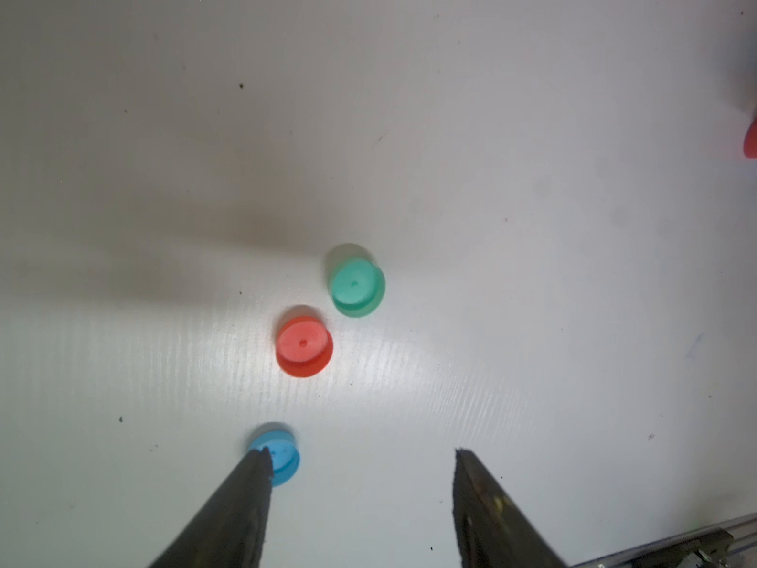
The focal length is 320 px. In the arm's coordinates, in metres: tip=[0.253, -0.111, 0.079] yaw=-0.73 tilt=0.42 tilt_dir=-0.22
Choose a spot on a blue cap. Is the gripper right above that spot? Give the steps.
Blue cap: at (278, 440)
Going straight down, the gripper lands at: (312, 363)
Gap right in the picture ~ -0.018 m
Gap up in the picture ~ -0.036 m
Picture right, in the arm's axes = (cos(yaw), sin(yaw)) = (cos(-0.73), sin(-0.73)) = (0.745, -0.667)
Picture up, in the arm's axes = (-sin(yaw), cos(yaw)) = (0.667, 0.745)
Move = gap right * picture right + gap up * picture up = -0.018 * (0.745, -0.667) + (-0.036) * (0.667, 0.745) = (-0.037, -0.015) m
Target = tip + move = (0.253, -0.111) + (-0.037, -0.015) = (0.216, -0.126) m
Distance to move = sqrt((-0.037)**2 + (-0.015)**2) = 0.040 m
Lined up (within 0.02 m)? 0.040 >= 0.02, so no
